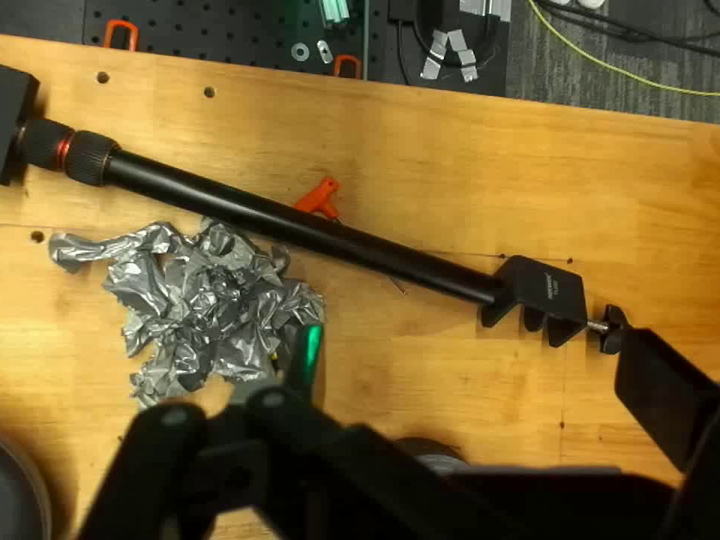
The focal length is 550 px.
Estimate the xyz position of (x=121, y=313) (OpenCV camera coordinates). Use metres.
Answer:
(-0.185, 0.034, 0.433)

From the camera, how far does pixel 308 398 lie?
123 millimetres

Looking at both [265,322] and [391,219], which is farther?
[391,219]

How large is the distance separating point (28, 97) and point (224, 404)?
0.26m

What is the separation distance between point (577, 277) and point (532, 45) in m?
1.14

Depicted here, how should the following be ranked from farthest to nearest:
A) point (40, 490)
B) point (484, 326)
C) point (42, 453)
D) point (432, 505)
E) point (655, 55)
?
point (655, 55) → point (484, 326) → point (42, 453) → point (40, 490) → point (432, 505)

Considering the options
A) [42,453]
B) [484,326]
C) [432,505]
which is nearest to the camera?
[432,505]

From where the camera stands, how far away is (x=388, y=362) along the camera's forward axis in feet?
1.58

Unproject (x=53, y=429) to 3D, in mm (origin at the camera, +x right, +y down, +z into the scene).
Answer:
(-233, 122, 423)

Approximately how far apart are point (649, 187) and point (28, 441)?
1.892 ft

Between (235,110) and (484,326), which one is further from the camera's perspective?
(484,326)

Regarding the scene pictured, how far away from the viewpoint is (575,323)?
45.4cm

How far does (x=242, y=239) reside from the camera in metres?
0.42

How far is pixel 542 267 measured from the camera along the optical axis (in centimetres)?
45.5

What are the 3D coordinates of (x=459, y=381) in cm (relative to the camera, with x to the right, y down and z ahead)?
(8.9, 10.0, 49.2)

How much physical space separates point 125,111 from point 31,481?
274 millimetres

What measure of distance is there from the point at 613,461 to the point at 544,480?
19.39 inches

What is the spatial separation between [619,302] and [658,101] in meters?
1.23

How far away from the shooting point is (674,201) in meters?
0.53

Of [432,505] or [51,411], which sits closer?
[432,505]

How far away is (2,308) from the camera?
0.42 meters

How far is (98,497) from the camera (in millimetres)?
87

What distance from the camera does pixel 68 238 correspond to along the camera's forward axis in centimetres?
39.1
